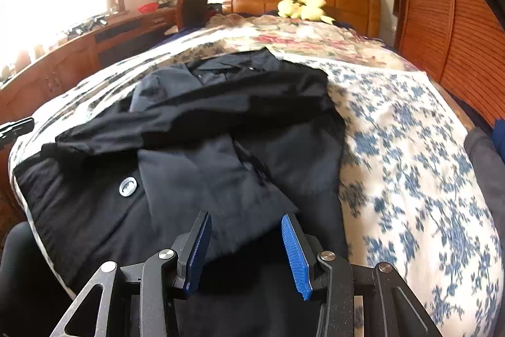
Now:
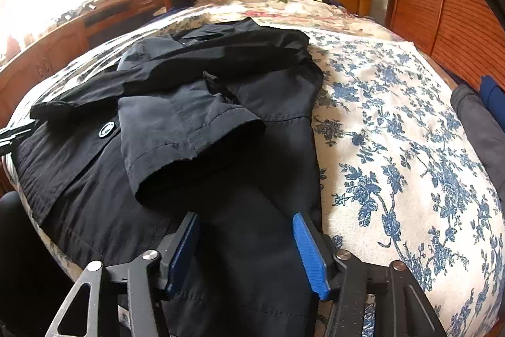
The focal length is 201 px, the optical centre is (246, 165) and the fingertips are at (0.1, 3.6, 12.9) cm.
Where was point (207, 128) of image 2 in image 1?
[246, 218]
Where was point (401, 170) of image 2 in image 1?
[416, 234]
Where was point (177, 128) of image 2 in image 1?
[213, 210]
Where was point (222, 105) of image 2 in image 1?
[258, 190]
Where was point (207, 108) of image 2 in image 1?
[240, 186]
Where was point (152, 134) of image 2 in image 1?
[186, 214]
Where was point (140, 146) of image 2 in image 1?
[175, 230]
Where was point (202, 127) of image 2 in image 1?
[240, 214]
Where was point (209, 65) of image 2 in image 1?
[234, 118]
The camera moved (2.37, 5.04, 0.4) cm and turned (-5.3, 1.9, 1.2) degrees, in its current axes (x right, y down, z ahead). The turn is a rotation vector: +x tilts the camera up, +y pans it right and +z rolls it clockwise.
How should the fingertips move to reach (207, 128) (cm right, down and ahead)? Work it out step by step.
Match in image 1: (246, 218)
Lens distortion: small
With the camera's turn undone = (246, 218) rotated by (5.3, -1.9, -1.2) degrees = (240, 199)
Parallax in y = 199 - 128 = 71 px
Pixels from centre = 199 - 165 = 34 px
Depth = (focal length * move down - pixels from centre * move ahead) / parallax = (201 * 5.04 - 34 * 0.4) / 71 = (1013.04 - 13.6) / 71 = 999.44 / 71 = 14.1 cm
Right of the camera = (x - centre x) * depth / focal length = (207 - 246) * 14.1 / 201 = -2.7 cm
Down from the camera = (y - centre y) * depth / focal length = (128 - 165) * 14.1 / 201 = -2.6 cm
Offset = (right, down, depth) - fingertips = (-2.7, -2.6, 14.1) - (0.1, 3.6, 12.9) = (-2.8, -6.2, 1.2) cm
Is that point where the fingertips would close? no
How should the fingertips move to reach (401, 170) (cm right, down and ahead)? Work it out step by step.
Match in image 1: (416, 234)
Lens distortion: too large to triangulate
Estimated depth ≈ 15.3 cm
Right of the camera ≈ 15.2 cm
Down from the camera ≈ 0.5 cm
Offset = (right, down, depth) - fingertips = (15.2, 0.5, 15.3) - (0.1, 3.6, 12.9) = (15.1, -3.1, 2.4) cm
Is that point where the fingertips would close? no
